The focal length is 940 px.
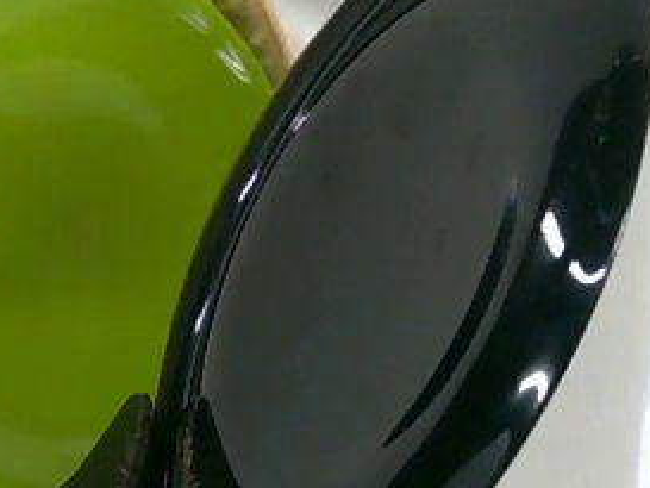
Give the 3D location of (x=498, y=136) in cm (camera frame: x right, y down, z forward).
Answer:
(3.4, -2.1, 19.6)

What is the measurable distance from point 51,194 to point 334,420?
3.91 inches

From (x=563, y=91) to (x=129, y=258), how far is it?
11.8 cm

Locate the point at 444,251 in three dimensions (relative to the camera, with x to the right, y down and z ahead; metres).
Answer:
(0.024, 0.002, 0.195)

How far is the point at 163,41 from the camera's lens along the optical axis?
10.11 inches

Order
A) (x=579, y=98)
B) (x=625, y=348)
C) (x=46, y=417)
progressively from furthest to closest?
(x=625, y=348)
(x=46, y=417)
(x=579, y=98)

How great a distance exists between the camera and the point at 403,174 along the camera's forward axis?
0.174 m

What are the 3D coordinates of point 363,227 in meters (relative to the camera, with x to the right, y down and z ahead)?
(0.006, -0.003, 0.169)

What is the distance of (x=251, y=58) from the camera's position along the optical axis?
0.282 metres

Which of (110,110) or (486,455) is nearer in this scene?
(486,455)

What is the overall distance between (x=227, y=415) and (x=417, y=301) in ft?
0.196

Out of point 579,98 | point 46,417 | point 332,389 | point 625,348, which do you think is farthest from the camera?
point 625,348

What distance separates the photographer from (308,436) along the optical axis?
0.585ft

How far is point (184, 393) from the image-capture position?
0.129 meters

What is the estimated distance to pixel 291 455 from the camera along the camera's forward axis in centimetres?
17.4

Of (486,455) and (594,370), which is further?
(594,370)

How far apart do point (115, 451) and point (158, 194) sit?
0.153m

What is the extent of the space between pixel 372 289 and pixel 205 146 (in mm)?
108

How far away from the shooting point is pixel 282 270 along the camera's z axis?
15.3 centimetres

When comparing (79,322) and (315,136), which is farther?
(79,322)

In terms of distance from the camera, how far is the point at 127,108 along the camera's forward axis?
0.250 metres

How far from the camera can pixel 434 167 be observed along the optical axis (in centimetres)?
18.1

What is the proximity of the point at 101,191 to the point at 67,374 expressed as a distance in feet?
0.162
